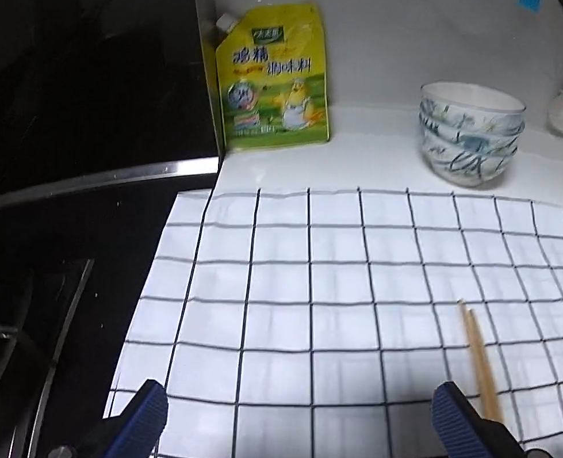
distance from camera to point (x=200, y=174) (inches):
15.6
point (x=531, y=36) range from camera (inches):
12.9
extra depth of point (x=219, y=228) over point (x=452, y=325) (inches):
3.0
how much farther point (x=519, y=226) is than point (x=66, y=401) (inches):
3.8
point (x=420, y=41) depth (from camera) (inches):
14.5
